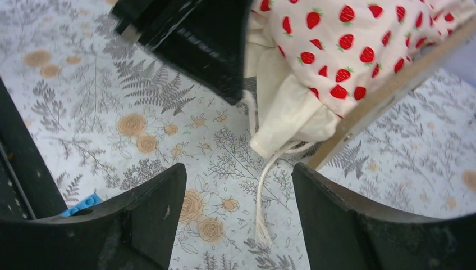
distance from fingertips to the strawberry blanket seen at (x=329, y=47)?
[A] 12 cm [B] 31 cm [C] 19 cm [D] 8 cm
[C]
